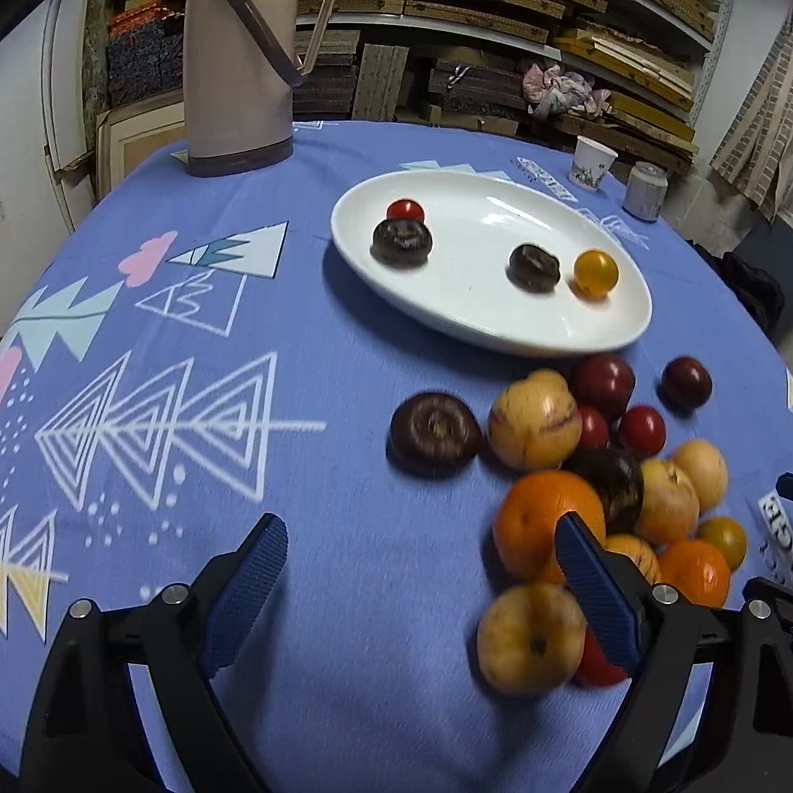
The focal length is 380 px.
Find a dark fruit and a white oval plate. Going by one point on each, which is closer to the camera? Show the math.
Dark fruit: at (435, 433), depth ~ 16.8 cm
White oval plate: at (479, 218), depth ~ 32.6 cm
Comparison: 16.8 < 32.6
Closer: dark fruit
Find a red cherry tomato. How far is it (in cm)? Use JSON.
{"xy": [401, 210], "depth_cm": 26.2}
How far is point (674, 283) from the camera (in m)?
0.358
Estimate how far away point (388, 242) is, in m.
0.241
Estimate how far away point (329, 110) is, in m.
1.026
